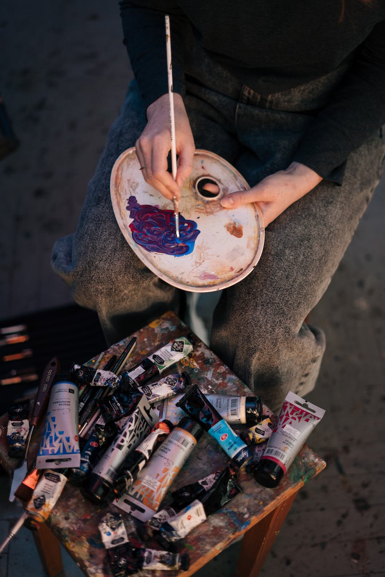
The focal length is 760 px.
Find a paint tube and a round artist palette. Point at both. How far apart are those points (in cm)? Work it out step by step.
Paint tube: at (160, 471), depth ≈ 98.2 cm
Round artist palette: at (200, 225), depth ≈ 114.6 cm
Difference across the image ≈ 33.7 cm
Depth difference = 114.6 - 98.2 = 16.4 cm
Distance = √(difference across the image² + depth difference²) = √(33.7² + 16.4²) = 37.5 cm
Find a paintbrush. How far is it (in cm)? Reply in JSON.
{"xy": [171, 120], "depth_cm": 107.0}
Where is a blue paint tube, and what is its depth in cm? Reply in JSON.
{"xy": [61, 428], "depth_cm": 100.0}
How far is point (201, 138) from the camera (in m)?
1.276
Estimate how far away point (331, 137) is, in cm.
116.1
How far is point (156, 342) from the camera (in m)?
1.159
